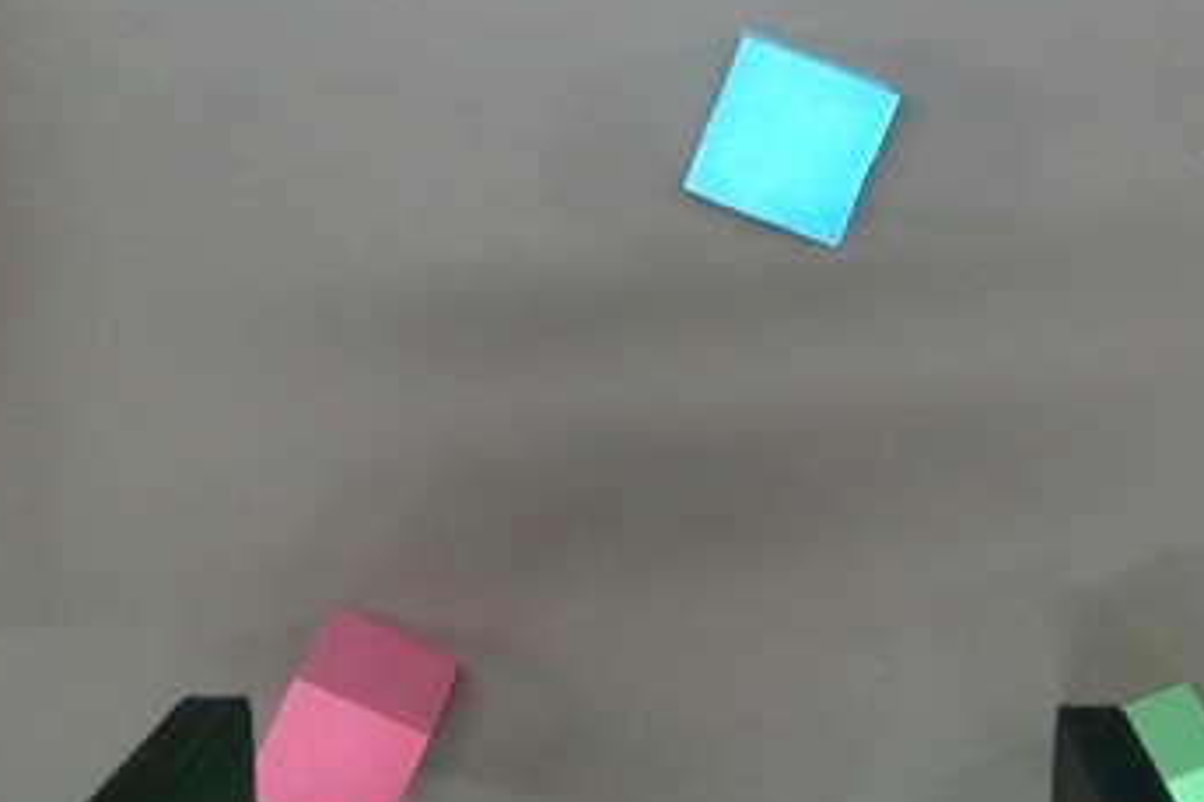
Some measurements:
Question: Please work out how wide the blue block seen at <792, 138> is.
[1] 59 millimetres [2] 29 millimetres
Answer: 1

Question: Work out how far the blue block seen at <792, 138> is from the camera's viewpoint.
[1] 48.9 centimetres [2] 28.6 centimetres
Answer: 1

